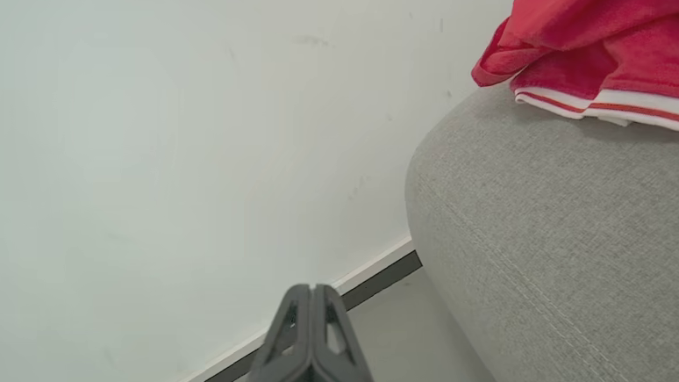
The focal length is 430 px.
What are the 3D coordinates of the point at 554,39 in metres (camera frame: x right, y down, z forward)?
(0.128, -0.089, 0.279)

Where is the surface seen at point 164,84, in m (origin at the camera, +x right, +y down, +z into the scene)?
(-0.243, -0.145, 0.609)

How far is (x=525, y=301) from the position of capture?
0.252 m

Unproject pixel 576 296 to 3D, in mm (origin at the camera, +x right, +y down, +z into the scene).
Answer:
(124, 55, 223)

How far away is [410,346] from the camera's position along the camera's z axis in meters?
0.675

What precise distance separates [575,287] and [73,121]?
64.2cm

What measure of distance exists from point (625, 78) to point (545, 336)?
5.73 inches

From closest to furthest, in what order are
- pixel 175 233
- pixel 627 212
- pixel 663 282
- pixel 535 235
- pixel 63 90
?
pixel 663 282
pixel 627 212
pixel 535 235
pixel 63 90
pixel 175 233

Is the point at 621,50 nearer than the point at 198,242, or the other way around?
the point at 621,50

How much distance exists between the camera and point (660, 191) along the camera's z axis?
0.221 metres

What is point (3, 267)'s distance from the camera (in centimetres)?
65.4

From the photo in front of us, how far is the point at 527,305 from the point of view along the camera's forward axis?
0.250 metres

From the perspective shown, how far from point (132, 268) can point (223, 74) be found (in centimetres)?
35.4

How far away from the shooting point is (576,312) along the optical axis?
0.219 meters

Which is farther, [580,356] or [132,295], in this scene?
[132,295]

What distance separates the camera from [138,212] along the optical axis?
0.665 meters

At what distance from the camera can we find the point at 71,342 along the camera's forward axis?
0.727 metres

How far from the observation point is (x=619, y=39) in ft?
0.843

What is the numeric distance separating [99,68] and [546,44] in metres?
0.544

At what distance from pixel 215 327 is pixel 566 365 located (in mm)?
686

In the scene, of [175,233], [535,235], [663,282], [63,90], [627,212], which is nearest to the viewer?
[663,282]

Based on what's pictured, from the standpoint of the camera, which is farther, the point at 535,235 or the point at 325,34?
the point at 325,34
